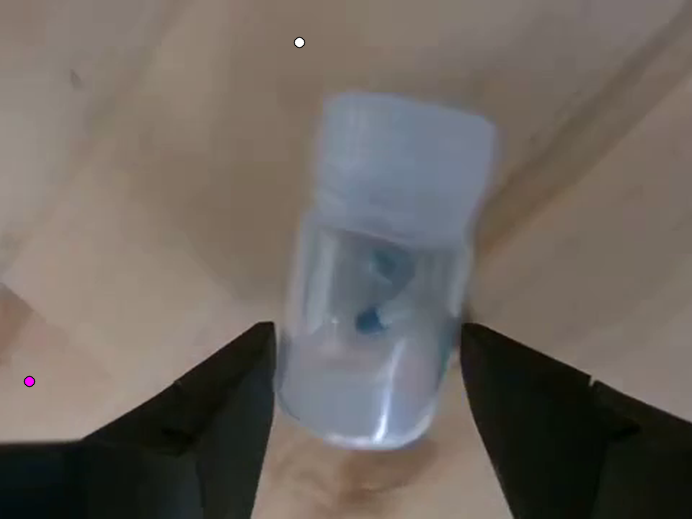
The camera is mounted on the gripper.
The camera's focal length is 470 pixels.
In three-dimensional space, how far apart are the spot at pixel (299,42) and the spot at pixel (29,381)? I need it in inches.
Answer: 5.0 inches
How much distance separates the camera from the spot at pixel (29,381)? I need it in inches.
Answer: 5.5 inches
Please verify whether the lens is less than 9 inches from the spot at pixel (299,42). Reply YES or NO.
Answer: YES
